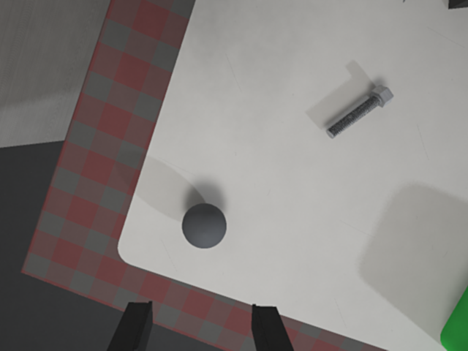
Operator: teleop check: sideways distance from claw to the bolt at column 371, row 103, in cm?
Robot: 14.2 right
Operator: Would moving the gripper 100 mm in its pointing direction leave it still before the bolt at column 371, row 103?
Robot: Yes
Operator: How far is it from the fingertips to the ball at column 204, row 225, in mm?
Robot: 105
